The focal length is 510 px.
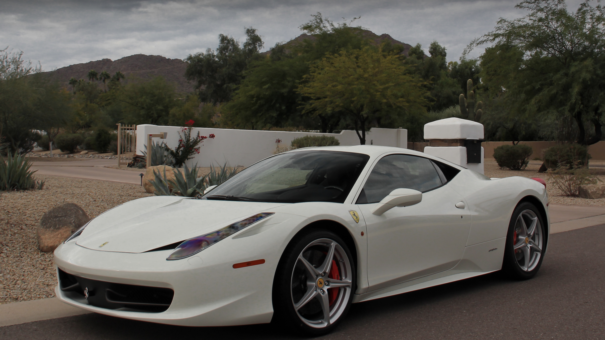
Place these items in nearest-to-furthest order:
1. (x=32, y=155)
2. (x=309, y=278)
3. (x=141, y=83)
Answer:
(x=309, y=278) → (x=32, y=155) → (x=141, y=83)

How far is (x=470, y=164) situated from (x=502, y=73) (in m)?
12.5

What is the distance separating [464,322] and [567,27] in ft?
70.4

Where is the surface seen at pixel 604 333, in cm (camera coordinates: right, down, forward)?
(213, 116, 358)

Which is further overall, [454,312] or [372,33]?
[372,33]

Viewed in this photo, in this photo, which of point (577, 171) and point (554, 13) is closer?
point (577, 171)

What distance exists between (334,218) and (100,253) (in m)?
1.56

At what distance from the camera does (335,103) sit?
24719 mm

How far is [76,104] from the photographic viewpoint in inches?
1802

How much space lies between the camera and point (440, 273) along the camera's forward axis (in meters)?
4.29

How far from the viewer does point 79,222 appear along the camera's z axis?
6105 mm

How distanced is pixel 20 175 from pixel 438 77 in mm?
50147

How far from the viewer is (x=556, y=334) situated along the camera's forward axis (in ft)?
11.6

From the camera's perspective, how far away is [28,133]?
92.6 ft

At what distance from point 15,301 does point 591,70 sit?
21549 millimetres

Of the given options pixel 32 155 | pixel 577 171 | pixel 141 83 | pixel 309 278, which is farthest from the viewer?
pixel 141 83

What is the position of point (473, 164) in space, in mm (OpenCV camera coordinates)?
(4182, -125, 12445)

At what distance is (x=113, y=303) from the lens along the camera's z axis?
3.11m

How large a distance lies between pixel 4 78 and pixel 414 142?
2476 centimetres

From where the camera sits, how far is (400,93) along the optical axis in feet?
79.5

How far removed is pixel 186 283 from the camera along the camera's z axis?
2.95 meters

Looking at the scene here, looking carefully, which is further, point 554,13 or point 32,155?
point 32,155

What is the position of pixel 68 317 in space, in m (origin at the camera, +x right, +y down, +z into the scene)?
(-1.77, 1.12, 3.85)
